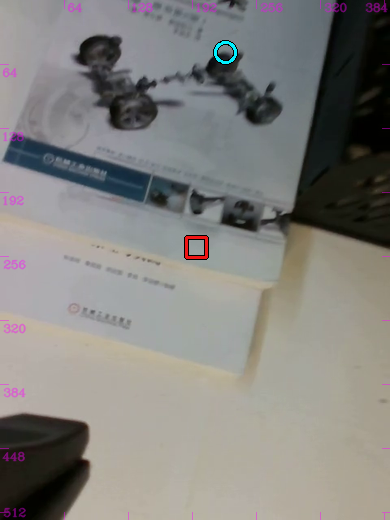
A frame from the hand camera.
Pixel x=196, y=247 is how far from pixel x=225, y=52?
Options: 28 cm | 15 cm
15 cm
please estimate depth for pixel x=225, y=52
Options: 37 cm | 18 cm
37 cm
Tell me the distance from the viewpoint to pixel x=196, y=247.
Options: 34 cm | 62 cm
34 cm
